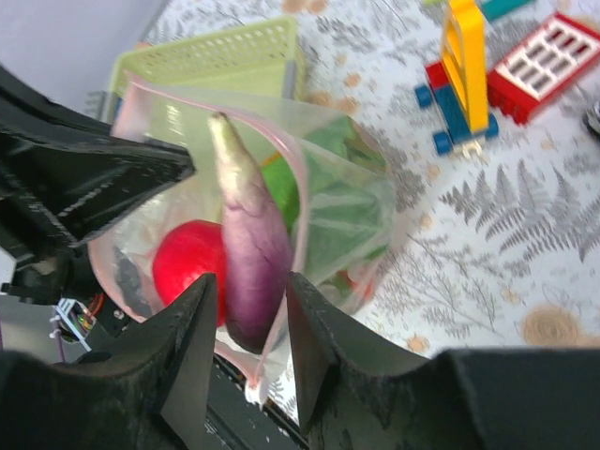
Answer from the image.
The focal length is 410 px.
The along-axis distance from the fingertips to the purple eggplant @ (242, 185) works out to 5 cm.
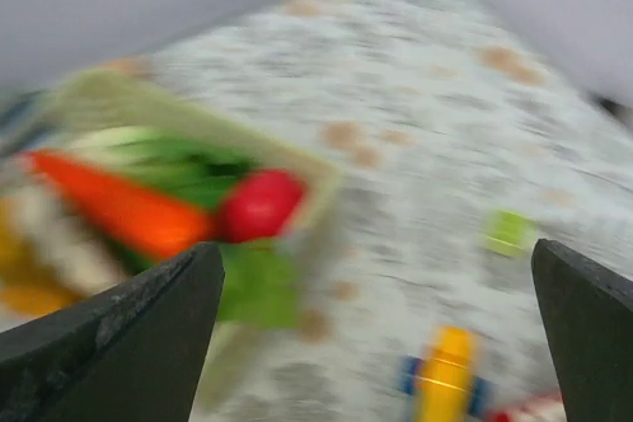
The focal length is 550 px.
The along-axis distance from the fingertips to the red fruit @ (259, 205) works out to 18 cm.
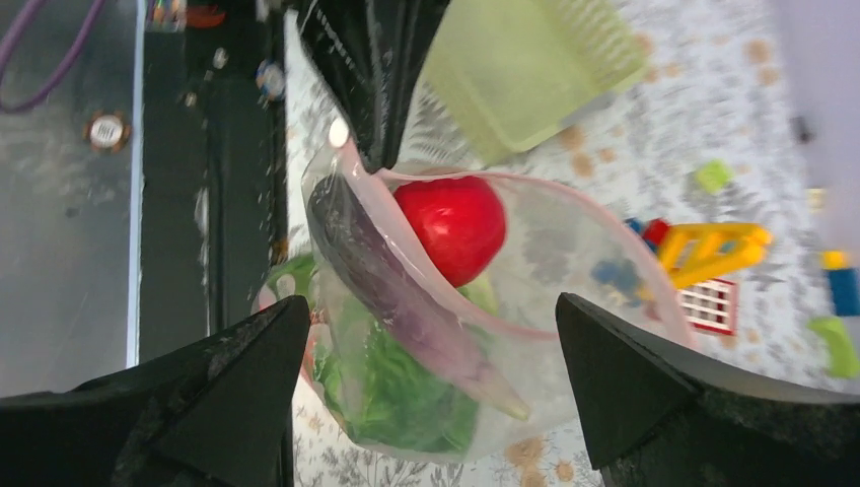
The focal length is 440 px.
The along-axis distance from the fingertips to the red fruit @ (452, 207) works out to 8 cm.
